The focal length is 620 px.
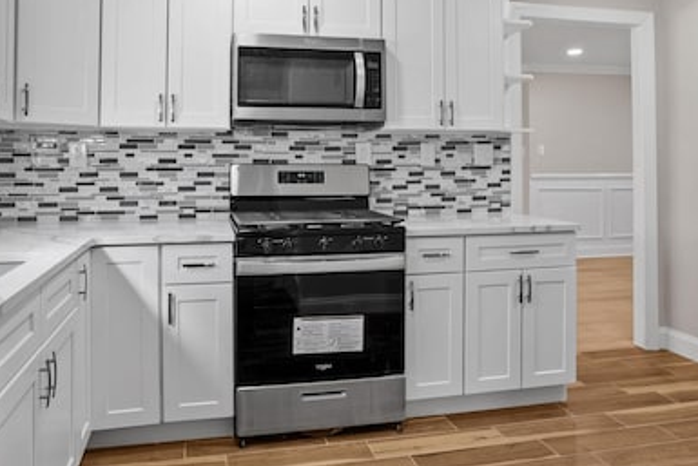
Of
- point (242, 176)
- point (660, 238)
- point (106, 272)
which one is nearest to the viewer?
point (106, 272)

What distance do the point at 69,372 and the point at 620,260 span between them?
6747 millimetres

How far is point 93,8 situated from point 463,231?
1.98m

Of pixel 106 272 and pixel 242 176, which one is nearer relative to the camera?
pixel 106 272

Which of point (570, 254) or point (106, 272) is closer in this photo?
point (106, 272)

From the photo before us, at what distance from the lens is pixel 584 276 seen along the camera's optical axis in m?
6.40

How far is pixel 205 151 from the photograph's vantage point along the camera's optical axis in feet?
10.3

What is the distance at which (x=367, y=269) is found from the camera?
276 centimetres

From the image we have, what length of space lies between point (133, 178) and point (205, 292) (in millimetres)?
836

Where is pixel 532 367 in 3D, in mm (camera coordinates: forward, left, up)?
(3120, -888, -643)

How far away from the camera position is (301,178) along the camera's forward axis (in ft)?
10.5

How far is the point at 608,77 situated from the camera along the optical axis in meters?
7.99

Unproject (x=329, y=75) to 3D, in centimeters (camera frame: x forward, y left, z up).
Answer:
(293, 10, 77)

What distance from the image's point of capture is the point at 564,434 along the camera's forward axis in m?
2.86

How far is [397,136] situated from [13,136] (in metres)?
1.97

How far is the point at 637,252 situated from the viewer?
4.05m

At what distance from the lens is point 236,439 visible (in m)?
2.73

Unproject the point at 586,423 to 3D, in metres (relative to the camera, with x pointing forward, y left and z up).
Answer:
(2.97, -1.08, -0.86)

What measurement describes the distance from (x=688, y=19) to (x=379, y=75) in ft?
6.85

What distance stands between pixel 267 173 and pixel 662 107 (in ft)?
8.36

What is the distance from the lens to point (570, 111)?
7890 millimetres

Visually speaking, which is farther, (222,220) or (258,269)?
(222,220)

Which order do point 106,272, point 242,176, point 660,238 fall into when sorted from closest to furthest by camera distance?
point 106,272 → point 242,176 → point 660,238
